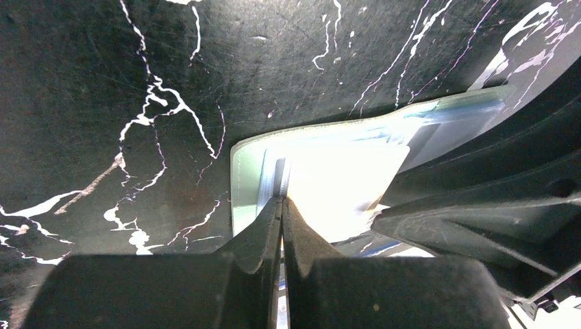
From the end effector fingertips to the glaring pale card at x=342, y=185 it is 0.03 m.
